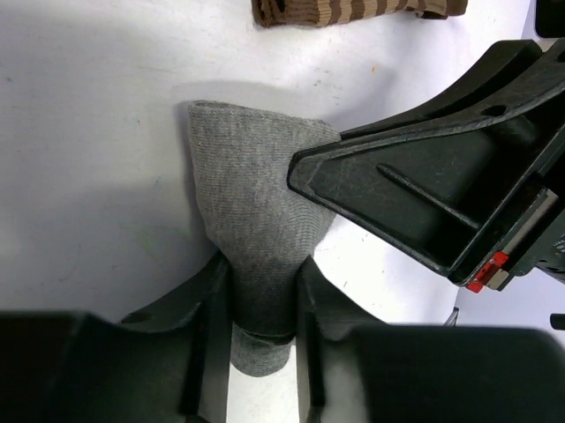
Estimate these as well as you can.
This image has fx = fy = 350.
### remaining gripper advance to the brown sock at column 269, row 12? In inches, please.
2.3 inches.

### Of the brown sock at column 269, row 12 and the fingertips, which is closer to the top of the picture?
The brown sock at column 269, row 12.

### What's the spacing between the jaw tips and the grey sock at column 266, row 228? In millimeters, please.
27 millimeters.

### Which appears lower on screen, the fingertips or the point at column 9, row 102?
The fingertips.

